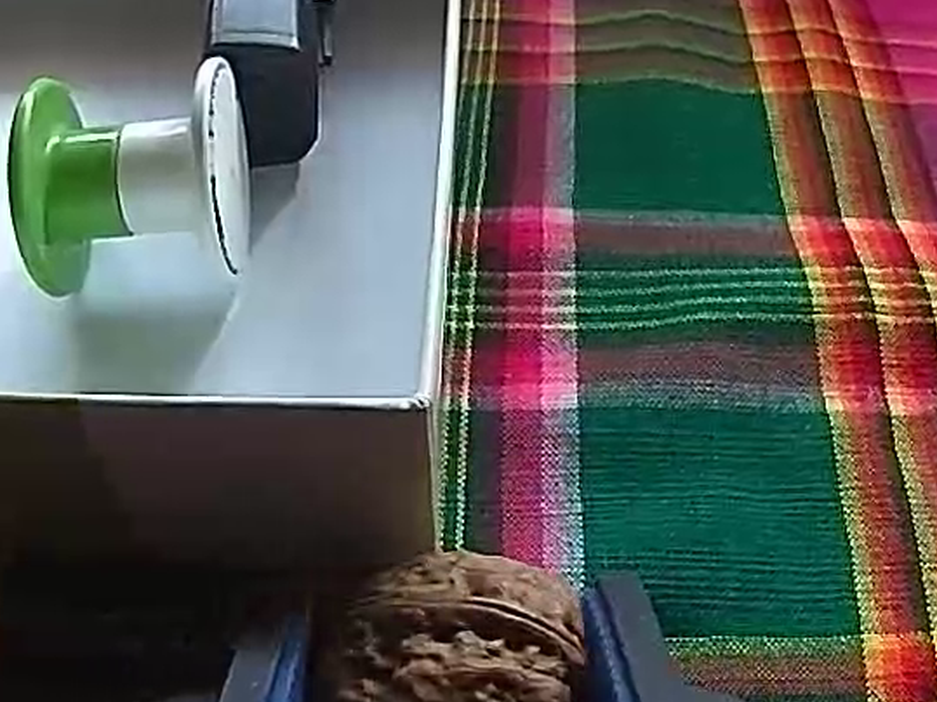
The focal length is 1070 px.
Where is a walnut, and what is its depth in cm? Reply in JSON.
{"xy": [449, 669], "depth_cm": 10.4}
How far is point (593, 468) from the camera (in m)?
0.144
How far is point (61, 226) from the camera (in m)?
0.149
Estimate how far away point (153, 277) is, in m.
0.166
